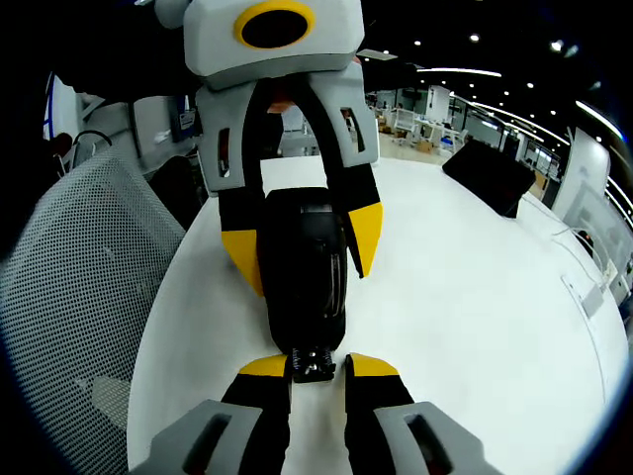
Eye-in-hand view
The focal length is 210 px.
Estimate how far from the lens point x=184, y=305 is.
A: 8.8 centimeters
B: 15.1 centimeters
B
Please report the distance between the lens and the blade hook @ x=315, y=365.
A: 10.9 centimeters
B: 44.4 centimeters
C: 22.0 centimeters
A
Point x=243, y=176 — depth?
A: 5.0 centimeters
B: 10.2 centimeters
B
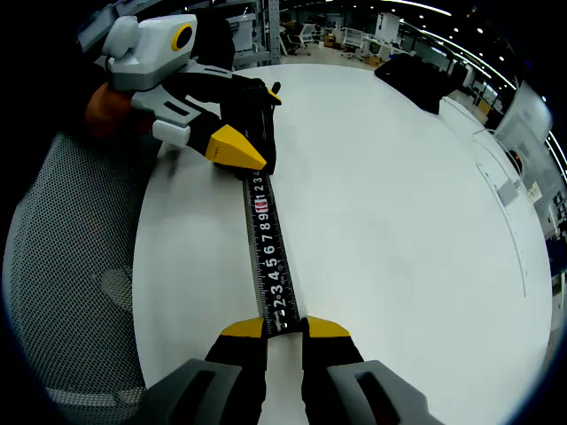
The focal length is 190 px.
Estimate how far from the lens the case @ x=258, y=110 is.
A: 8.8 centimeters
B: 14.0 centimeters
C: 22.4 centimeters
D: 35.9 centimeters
B
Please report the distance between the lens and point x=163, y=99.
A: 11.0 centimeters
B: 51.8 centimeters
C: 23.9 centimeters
A
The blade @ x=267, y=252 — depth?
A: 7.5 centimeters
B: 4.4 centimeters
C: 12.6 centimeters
C
